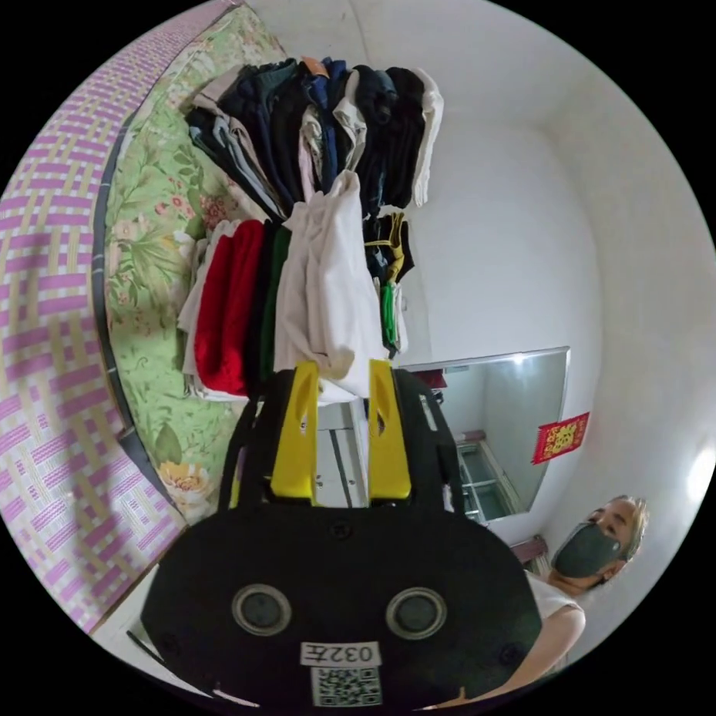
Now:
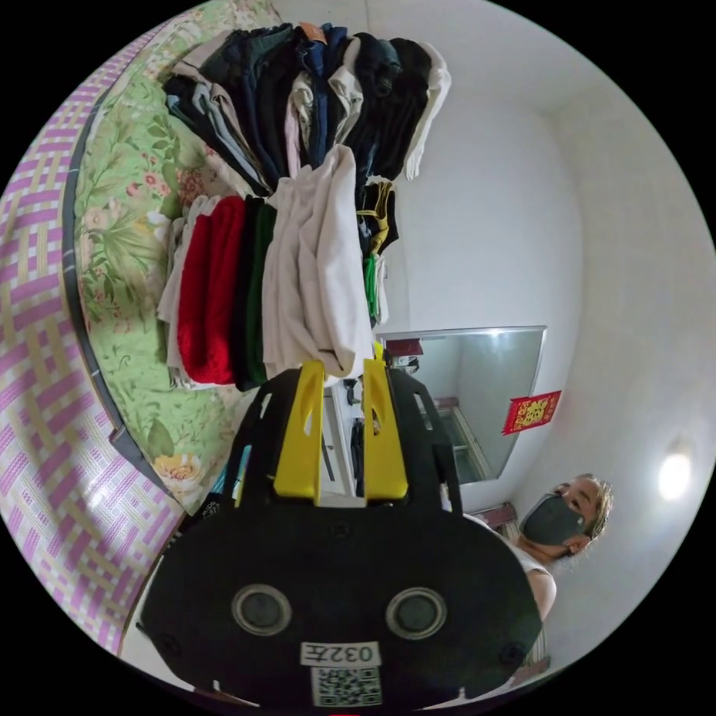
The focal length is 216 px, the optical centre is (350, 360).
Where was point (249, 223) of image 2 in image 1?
[267, 244]
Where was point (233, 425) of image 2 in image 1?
hidden
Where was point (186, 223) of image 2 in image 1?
[210, 243]
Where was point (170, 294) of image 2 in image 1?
[191, 305]
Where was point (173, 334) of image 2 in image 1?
[190, 342]
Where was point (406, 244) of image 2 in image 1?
[424, 277]
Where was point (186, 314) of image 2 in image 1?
[204, 324]
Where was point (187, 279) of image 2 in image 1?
[208, 292]
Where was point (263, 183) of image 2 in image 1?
[282, 214]
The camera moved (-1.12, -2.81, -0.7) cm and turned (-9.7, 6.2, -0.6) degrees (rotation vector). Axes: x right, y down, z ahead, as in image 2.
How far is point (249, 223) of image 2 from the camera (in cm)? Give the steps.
Same point in image 1: (267, 244)
Lens distortion: too large to triangulate
Depth by eye ≈ 21.8 cm
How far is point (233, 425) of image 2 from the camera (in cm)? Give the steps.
Same point in image 1: hidden, so can't triangulate
Depth by eye ≈ 35.1 cm
